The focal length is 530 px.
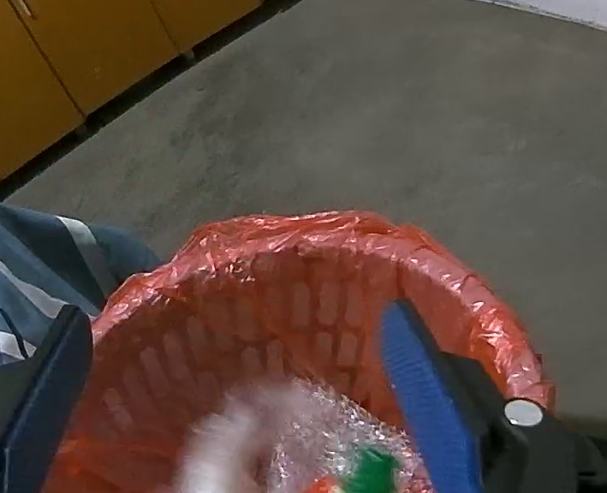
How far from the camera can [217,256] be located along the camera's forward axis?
0.330 meters

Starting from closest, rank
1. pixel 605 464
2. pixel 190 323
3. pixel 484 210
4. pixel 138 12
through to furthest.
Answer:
pixel 605 464
pixel 190 323
pixel 484 210
pixel 138 12

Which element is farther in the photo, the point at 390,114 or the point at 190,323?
the point at 390,114

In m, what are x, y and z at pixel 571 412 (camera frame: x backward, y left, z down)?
(-0.640, -0.373, 0.237)

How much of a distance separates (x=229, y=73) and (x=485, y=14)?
2.837 feet

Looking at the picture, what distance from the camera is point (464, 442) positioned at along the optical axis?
76 mm

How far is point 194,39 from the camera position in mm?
1785

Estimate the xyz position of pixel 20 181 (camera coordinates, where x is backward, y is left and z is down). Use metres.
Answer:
(-1.713, 1.025, -0.215)

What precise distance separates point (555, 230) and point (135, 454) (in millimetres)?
775

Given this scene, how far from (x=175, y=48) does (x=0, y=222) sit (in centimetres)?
138.0

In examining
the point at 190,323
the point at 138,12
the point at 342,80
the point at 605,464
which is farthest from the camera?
the point at 138,12

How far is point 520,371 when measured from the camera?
0.703 ft

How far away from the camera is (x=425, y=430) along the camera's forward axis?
92mm

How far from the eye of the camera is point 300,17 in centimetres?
182.6

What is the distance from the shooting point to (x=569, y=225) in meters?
0.842

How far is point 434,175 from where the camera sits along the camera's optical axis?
1.053m

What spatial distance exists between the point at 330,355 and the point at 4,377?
0.310 meters

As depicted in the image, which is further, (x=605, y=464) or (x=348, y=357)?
(x=348, y=357)

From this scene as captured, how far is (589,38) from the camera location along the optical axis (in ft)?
3.776

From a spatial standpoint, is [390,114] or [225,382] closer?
[225,382]

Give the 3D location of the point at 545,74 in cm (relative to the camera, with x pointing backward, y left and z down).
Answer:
(-113.1, -59.6, -39.1)

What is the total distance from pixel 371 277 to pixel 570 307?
58.5cm

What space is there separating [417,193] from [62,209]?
1054 millimetres
